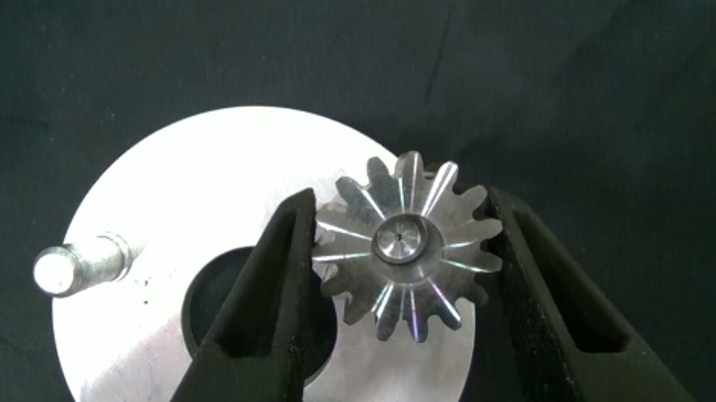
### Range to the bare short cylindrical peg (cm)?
13.1

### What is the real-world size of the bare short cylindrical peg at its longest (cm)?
3.3

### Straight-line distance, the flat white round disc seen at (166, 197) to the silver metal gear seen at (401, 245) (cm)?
8.4

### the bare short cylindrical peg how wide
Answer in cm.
1.4

